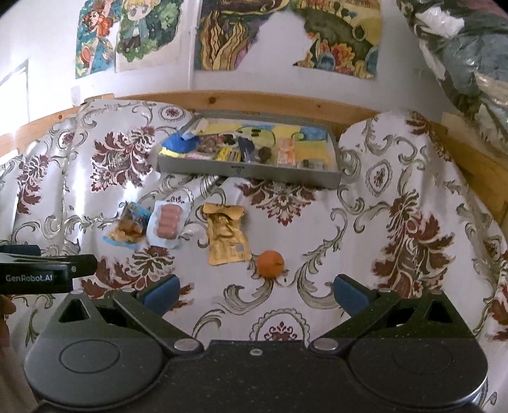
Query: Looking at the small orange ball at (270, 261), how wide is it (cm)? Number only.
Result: 3.6
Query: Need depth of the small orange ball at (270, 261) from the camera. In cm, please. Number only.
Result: 30.2
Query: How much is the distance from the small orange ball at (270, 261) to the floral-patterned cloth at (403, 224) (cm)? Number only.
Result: 18.0
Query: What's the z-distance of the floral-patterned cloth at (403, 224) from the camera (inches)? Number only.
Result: 10.3
